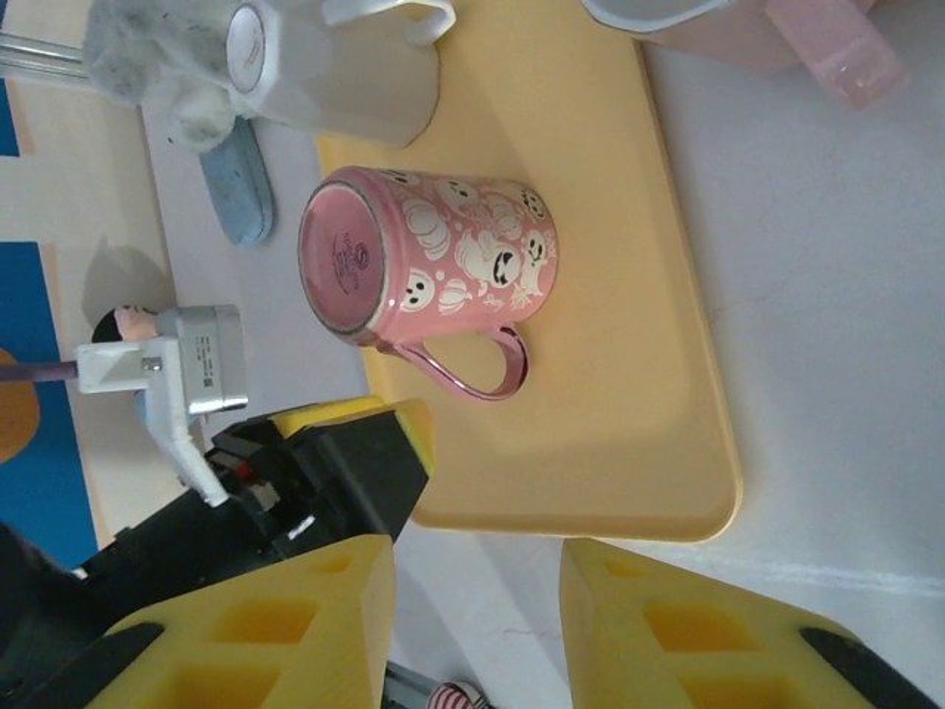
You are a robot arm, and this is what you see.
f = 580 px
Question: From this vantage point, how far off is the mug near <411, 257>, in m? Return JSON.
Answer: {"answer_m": 0.251}

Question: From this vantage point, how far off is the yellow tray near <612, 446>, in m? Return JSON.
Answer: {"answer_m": 0.318}

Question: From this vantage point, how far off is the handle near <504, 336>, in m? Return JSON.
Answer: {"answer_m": 0.341}

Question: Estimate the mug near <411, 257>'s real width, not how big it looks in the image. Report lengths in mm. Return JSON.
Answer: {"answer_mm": 91}

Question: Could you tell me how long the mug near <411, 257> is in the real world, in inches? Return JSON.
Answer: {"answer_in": 5.3}

